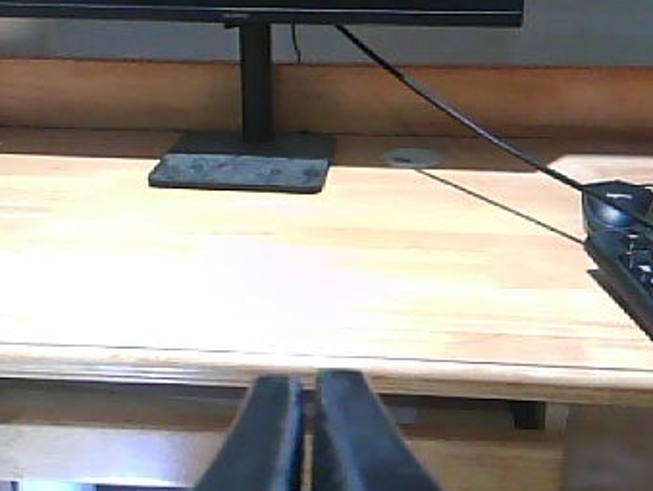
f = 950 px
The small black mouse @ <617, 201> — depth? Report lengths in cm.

84.1 cm.

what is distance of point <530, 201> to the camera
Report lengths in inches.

36.1 in.

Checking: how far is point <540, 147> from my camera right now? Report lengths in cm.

106.8 cm.

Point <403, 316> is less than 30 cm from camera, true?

No.

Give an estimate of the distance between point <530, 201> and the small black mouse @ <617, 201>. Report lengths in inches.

3.8 in.

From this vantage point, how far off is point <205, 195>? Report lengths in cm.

91.5 cm.

